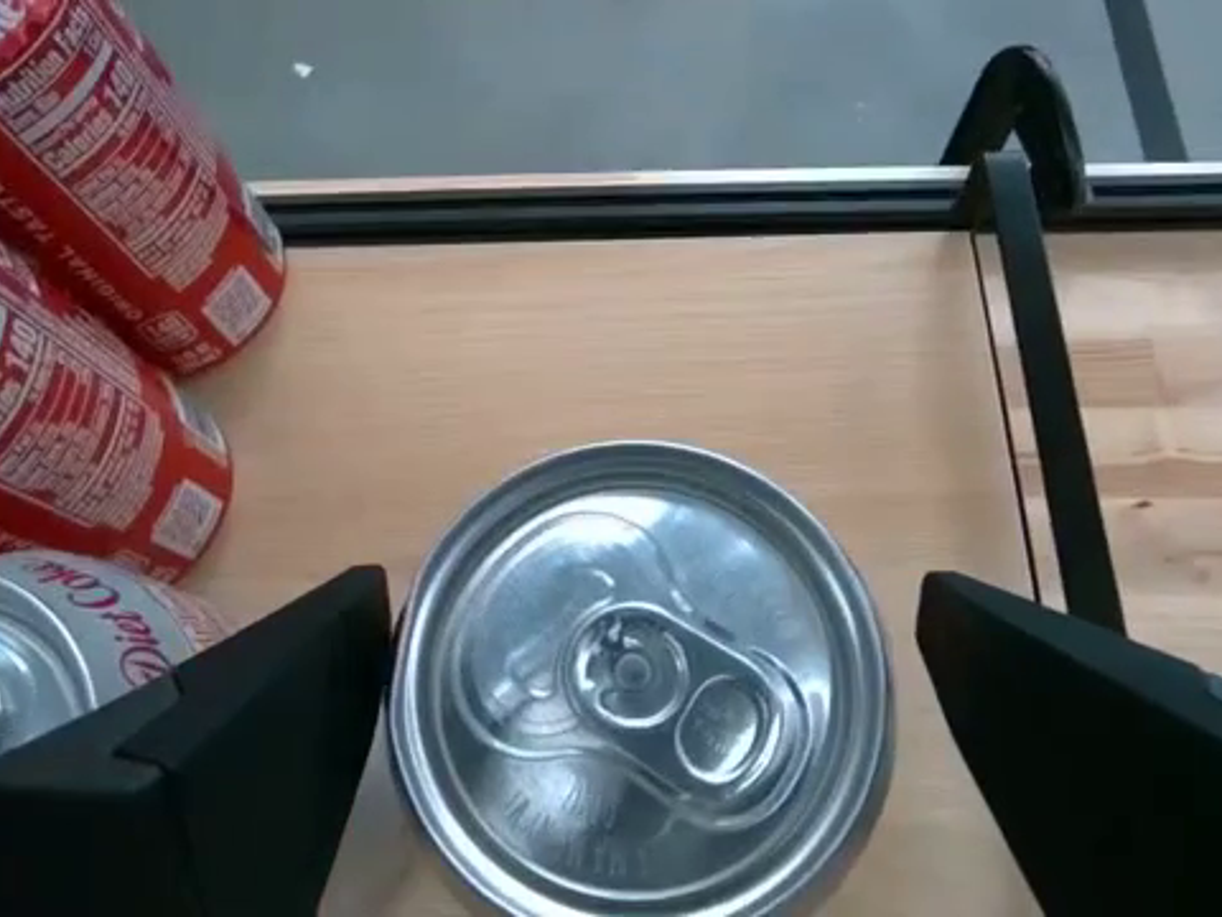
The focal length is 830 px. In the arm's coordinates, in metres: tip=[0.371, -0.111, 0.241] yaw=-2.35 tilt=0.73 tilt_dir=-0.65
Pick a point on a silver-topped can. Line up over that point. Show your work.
Silver-topped can: pixel (635, 676)
Where the gripper would land: (677, 601)
Offset right in the image ≈ -0.005 m
Offset up in the image ≈ -0.011 m
Image right, in the arm's axes = (cos(yaw), sin(yaw)) = (cos(-2.35), sin(-2.35)) = (-0.703, -0.711)
Image up, in the arm's axes = (-sin(yaw), cos(yaw)) = (0.711, -0.703)
Move = offset right × image right + offset up × image up = -0.005 × (-0.703, -0.711) + (-0.011) × (0.711, -0.703) = (-0.004, 0.011) m
Target = tip + move = (0.371, -0.111) + (-0.004, 0.011) = (0.367, -0.100) m
Distance to move = √((-0.004)² + 0.011²) = 0.012 m
Lined up before moving (within 0.02 m)? 0.012 < 0.02, so yes
